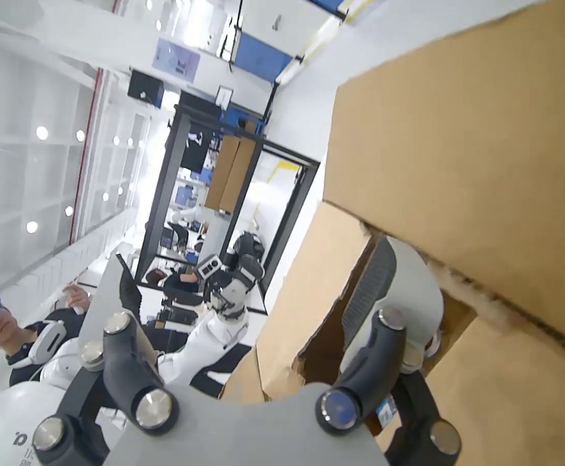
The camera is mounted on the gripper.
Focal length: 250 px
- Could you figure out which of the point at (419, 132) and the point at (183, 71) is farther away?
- The point at (183, 71).
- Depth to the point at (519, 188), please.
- 100 mm.
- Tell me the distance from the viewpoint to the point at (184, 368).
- 674 mm.
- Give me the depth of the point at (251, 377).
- 326 mm.
